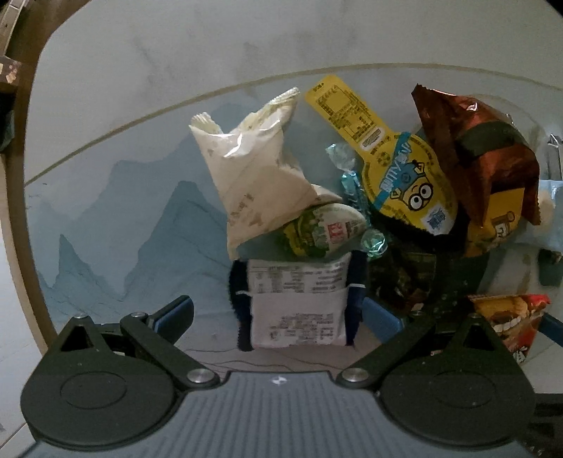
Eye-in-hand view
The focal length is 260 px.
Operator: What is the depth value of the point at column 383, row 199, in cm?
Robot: About 14 cm
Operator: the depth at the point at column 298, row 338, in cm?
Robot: About 15 cm
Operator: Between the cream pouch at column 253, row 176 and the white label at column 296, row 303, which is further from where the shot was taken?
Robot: The white label
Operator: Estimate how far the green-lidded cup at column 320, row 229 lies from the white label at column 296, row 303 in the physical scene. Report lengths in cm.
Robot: About 4 cm
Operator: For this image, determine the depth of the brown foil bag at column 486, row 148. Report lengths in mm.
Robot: About 92 mm
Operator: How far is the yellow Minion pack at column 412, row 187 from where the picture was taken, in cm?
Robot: About 13 cm
